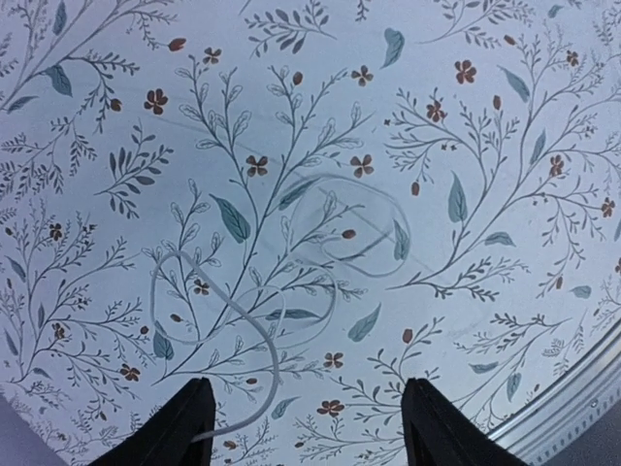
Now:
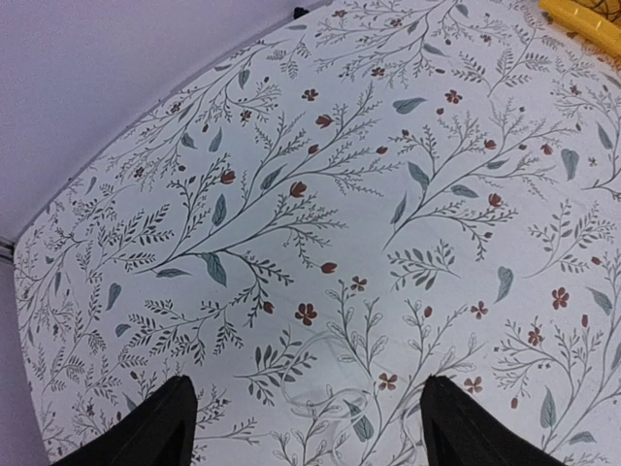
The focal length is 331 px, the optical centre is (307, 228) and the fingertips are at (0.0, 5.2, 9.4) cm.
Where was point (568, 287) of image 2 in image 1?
[474, 61]
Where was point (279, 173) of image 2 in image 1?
out of view
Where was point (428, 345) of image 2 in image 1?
[301, 117]
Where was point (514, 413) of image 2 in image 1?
[416, 200]
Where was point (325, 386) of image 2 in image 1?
[187, 181]
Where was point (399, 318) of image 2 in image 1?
[262, 89]
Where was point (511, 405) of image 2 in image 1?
[412, 191]
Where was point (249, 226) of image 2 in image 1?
[91, 23]
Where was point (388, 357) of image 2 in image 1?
[254, 136]
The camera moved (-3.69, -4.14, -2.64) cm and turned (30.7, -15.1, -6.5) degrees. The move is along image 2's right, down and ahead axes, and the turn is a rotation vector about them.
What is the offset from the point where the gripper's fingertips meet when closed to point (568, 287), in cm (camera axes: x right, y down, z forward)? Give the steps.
In image 1: (474, 61)
Lens distortion: too large to triangulate
Depth ≈ 19.5 cm
Right of the camera ≈ 19.8 cm
Down from the camera ≈ 4.5 cm
Offset = (right, down, depth) - fingertips = (19.8, 4.5, 19.5) - (0.0, 5.2, 9.4) = (19.8, -0.7, 10.1) cm
Is that point where the fingertips would close? no
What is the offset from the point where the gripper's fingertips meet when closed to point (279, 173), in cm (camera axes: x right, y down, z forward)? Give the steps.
In image 1: out of view, so can't triangulate
Depth ≈ 29.4 cm
Right of the camera = (x - centre x) * depth / focal length = (279 - 307) * 29.4 / 331 = -2.5 cm
Down from the camera = (y - centre y) * depth / focal length = (173 - 228) * 29.4 / 331 = -4.9 cm
Offset = (right, down, depth) - fingertips = (-2.5, -4.9, 29.4) - (0.0, 5.2, 9.4) = (-2.5, -10.1, 20.0) cm
Is that point where the fingertips would close? no
